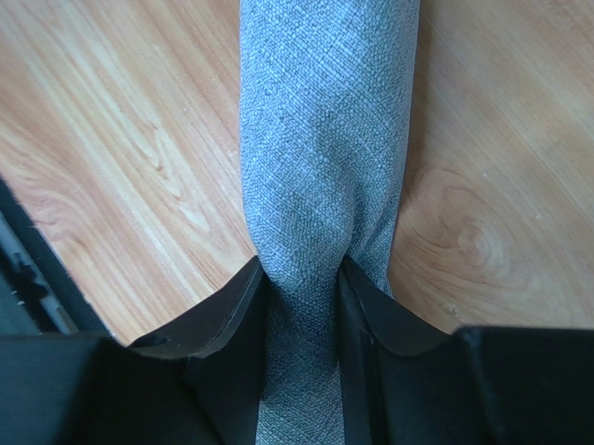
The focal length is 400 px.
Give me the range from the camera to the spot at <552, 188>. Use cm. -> 13.0 centimetres
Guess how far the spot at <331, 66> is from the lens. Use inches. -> 4.2 inches
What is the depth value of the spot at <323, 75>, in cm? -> 10.8 centimetres
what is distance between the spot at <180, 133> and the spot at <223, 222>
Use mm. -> 42 millimetres
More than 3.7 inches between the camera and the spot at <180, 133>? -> Yes
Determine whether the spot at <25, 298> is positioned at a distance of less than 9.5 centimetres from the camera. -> No
